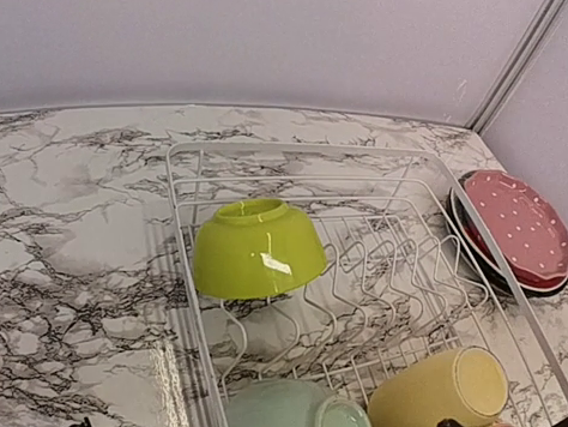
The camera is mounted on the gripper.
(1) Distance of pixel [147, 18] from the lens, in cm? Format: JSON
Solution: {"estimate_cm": 47}
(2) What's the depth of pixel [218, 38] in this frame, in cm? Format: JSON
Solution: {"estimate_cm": 53}
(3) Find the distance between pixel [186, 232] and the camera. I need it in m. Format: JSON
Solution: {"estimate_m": 0.42}
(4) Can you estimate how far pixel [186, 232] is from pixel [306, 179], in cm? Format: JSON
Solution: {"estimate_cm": 18}
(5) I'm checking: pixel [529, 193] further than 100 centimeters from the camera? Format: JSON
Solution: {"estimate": false}
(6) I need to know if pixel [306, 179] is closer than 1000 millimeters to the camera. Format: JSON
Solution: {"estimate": true}
